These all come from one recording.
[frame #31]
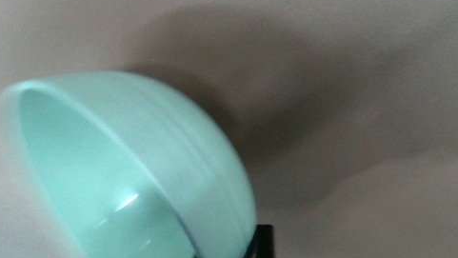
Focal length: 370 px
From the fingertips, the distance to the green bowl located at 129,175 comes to 3.2 inches.
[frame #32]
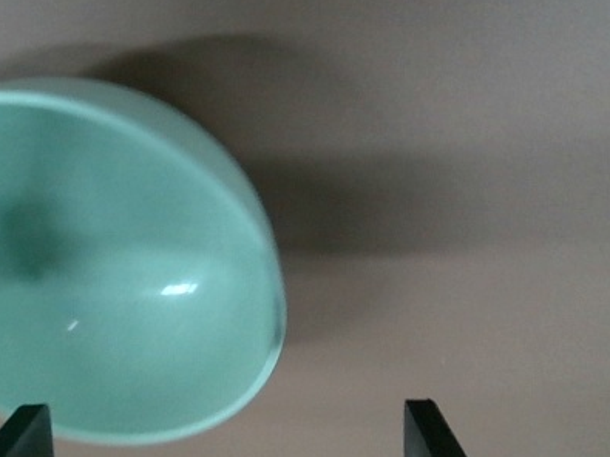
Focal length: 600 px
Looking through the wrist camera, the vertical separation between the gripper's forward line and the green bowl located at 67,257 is 1.0 inches up.
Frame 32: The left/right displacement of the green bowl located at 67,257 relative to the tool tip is 2.6 inches to the left.
